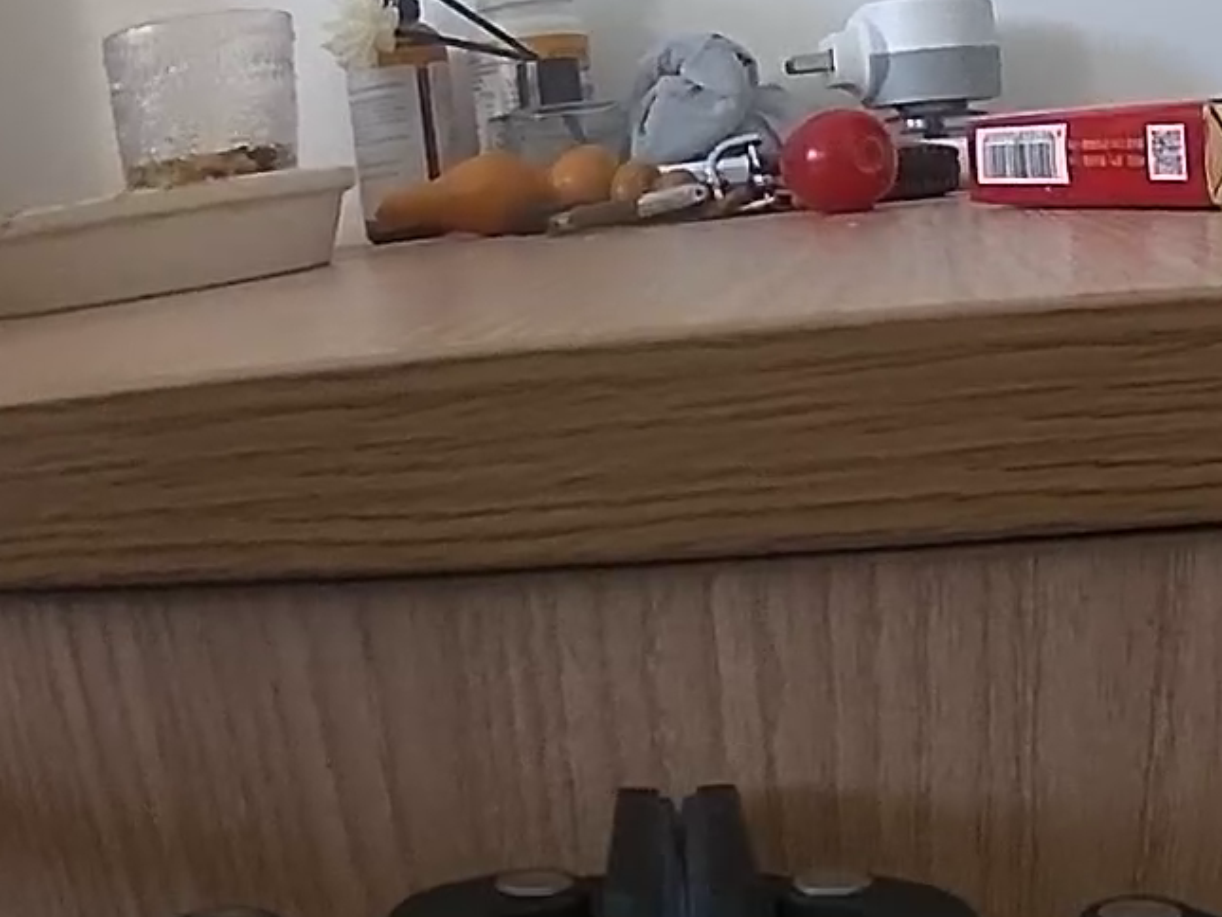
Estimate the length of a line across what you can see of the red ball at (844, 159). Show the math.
True span ≈ 3.2 cm
Opposite edges: (780, 163), (897, 156)
Span in the image = √((897 − 780)² + (163 − 156)²) = 117 px
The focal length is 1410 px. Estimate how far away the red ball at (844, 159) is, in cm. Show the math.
Distance from the camera = focal length × true span / span in the image = 1410 × 3.2 / 117 = 38.6 cm
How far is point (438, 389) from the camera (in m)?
0.154
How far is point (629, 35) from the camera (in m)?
0.597
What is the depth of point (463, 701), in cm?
17.1
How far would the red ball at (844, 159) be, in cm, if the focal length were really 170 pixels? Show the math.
Distance from the camera = focal length × true span / span in the image = 170 × 3.2 / 117 = 4.6 cm
